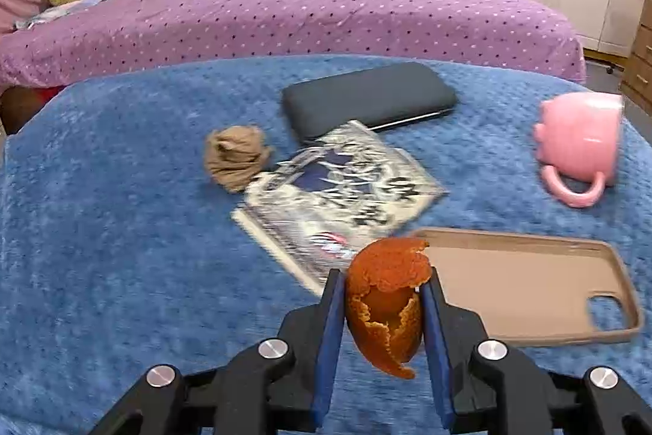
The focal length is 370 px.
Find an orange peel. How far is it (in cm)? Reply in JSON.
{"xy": [388, 301], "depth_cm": 10.0}
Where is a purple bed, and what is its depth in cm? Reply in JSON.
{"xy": [286, 11], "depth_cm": 83.4}
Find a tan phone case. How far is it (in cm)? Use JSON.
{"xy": [532, 288], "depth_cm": 19.6}
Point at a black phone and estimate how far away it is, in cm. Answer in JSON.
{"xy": [370, 98], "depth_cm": 32.1}
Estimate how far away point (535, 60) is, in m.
0.937
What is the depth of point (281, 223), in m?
0.214
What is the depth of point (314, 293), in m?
0.189
